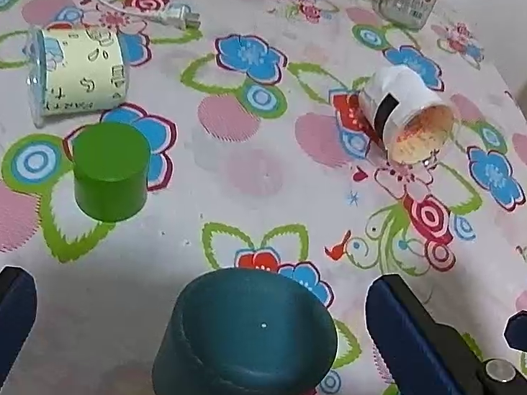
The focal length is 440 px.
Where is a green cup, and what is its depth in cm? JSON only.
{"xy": [110, 173], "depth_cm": 26.4}
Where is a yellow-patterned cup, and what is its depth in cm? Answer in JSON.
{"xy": [78, 77], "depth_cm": 30.9}
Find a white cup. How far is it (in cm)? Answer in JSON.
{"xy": [408, 115], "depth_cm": 32.6}
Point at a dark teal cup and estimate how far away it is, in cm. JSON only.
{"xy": [244, 357], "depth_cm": 14.1}
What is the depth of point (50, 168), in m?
0.314
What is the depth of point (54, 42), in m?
0.303
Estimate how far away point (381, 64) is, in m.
0.483
